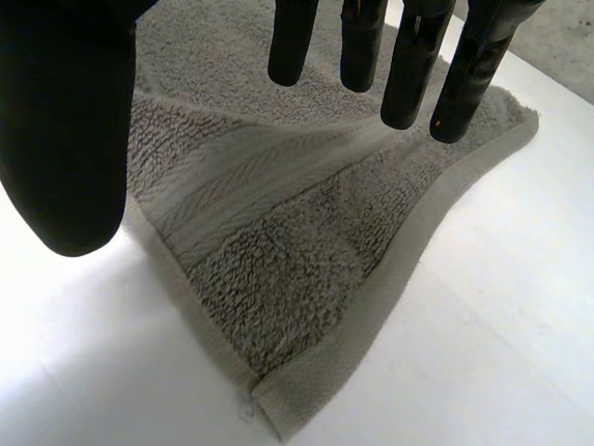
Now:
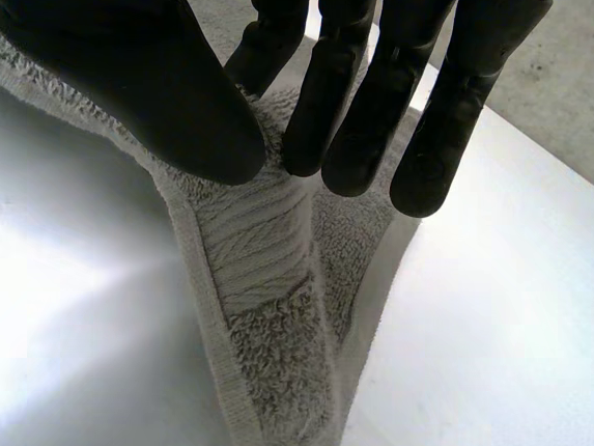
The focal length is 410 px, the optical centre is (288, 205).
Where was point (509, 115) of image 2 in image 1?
[555, 73]
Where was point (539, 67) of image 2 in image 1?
[588, 23]
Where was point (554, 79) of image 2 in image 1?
out of view
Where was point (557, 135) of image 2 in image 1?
out of view
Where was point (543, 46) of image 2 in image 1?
[593, 0]
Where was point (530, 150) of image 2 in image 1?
[578, 107]
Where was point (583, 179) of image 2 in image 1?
out of view
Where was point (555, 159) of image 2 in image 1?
out of view
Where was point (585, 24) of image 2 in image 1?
out of view
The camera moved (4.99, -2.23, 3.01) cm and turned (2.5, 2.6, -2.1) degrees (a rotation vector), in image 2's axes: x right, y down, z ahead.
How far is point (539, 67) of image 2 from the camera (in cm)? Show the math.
Same point in image 1: (588, 23)
Lens distortion: small
With the camera's turn undone = (588, 23) rotated by (-2.5, -2.6, 2.1) degrees = (561, 59)
Shift in x = 561 − 539 = 22 px
Pixels from centre = 561 − 288 = 273 px
Depth = (focal length × move right − pixels from centre × move ahead) / shift = (410 × 4.99 − 273 × 3.01) / 22 = (2045.9 − 821.73) / 22 = 1224.17 / 22 = 55.6 cm
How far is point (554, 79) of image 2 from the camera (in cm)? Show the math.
Same point in image 1: out of view, so can't triangulate
Depth by eye ≈ 54.2 cm
